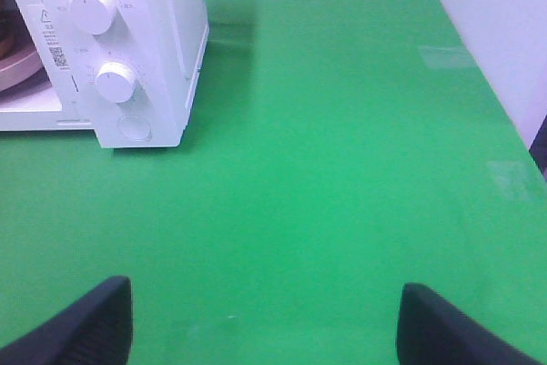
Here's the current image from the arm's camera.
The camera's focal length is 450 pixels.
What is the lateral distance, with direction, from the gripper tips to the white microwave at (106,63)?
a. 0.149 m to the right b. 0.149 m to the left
b. 0.149 m to the left
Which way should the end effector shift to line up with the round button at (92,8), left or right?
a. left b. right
a. left
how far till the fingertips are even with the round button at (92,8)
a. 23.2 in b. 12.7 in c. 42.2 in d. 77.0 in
b. 12.7 in
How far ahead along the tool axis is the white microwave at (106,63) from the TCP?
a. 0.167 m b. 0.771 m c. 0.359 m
c. 0.359 m
